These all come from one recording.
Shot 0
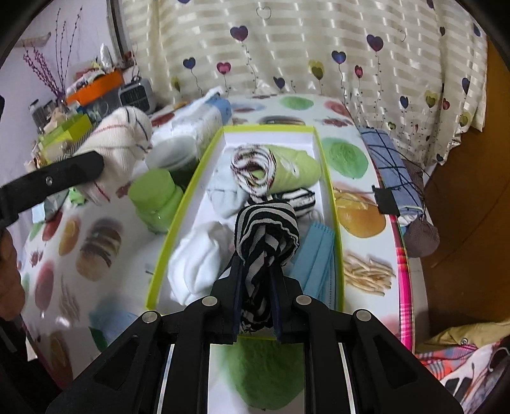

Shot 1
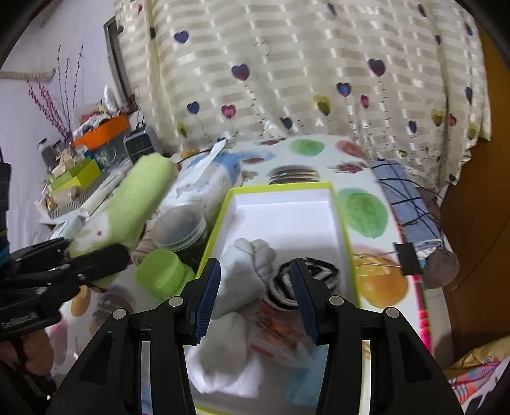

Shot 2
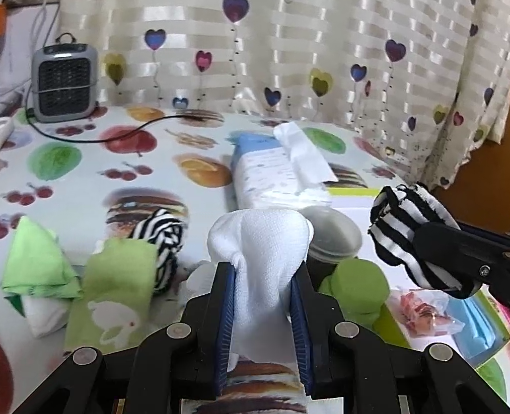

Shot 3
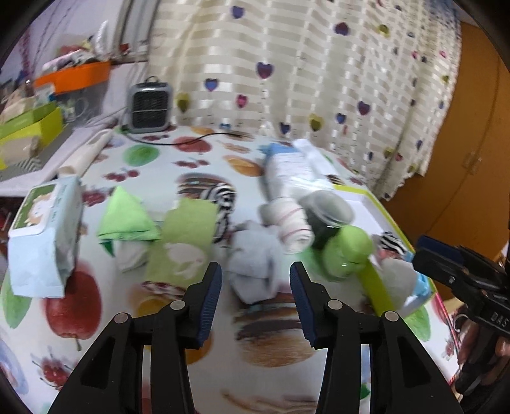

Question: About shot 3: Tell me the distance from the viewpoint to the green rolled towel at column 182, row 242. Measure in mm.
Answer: 178 millimetres

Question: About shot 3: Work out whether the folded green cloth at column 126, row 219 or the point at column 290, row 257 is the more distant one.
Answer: the point at column 290, row 257

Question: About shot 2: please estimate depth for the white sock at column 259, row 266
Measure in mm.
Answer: 114 millimetres

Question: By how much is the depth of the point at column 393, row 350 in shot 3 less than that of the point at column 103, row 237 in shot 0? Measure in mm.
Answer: 174 millimetres

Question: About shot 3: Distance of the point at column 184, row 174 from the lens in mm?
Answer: 320 millimetres

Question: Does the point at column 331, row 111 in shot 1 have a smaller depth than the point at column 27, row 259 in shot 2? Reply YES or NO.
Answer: NO

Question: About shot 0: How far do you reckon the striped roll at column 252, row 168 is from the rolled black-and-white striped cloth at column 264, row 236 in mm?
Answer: 77 millimetres

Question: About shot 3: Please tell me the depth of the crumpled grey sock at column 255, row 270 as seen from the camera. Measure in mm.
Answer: 179 millimetres

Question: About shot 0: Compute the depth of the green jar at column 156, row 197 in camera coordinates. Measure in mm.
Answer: 171 millimetres

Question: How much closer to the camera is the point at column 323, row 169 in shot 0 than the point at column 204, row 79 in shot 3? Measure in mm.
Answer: 269 millimetres

